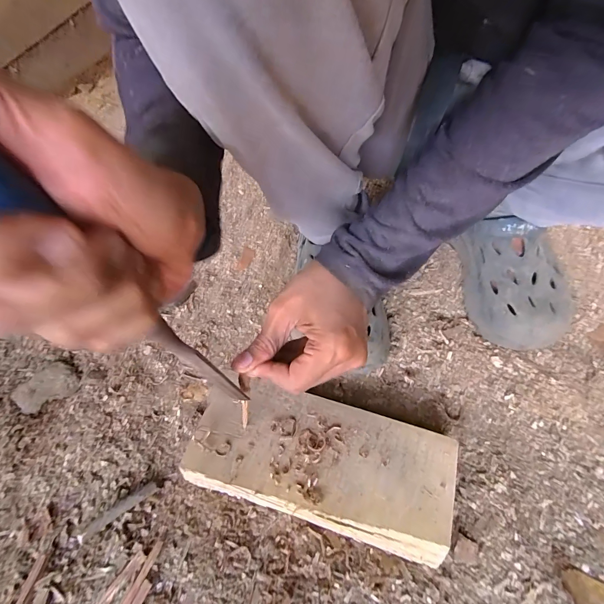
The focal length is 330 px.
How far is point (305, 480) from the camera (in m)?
0.32
